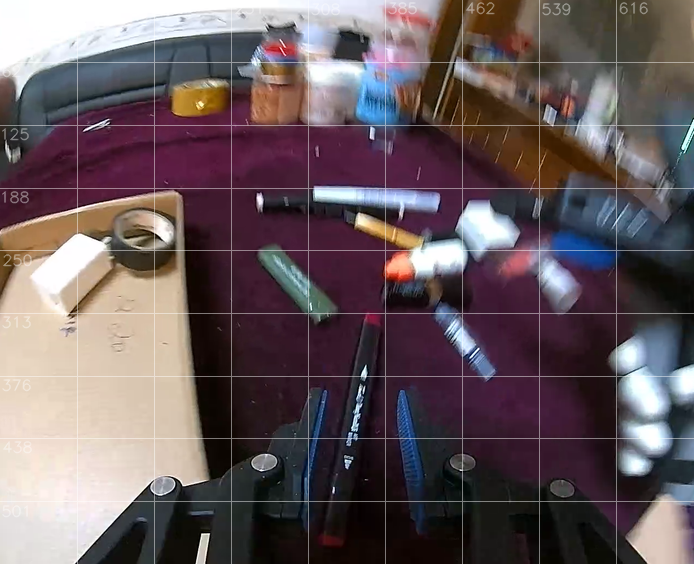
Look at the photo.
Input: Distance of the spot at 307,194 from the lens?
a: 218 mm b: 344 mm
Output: b: 344 mm
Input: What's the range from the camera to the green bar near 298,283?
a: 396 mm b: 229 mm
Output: b: 229 mm
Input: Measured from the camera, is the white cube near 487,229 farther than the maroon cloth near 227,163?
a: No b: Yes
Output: a: No
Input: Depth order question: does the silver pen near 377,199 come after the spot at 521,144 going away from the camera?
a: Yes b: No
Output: b: No
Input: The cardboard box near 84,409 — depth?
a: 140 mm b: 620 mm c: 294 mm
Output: a: 140 mm
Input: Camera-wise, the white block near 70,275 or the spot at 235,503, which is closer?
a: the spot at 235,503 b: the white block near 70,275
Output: a: the spot at 235,503
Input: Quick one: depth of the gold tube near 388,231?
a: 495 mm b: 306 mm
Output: b: 306 mm
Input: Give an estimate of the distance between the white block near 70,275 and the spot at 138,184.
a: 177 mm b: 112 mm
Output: a: 177 mm
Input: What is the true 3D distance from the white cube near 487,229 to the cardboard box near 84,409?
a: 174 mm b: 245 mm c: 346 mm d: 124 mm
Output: c: 346 mm
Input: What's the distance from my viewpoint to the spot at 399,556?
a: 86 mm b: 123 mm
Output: b: 123 mm
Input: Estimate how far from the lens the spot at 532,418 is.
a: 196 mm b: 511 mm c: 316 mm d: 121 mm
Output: a: 196 mm
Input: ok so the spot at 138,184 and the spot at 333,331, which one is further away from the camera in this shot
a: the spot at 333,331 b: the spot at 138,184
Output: b: the spot at 138,184
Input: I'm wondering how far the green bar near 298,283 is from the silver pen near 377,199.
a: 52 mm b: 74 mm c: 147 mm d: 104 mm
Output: c: 147 mm
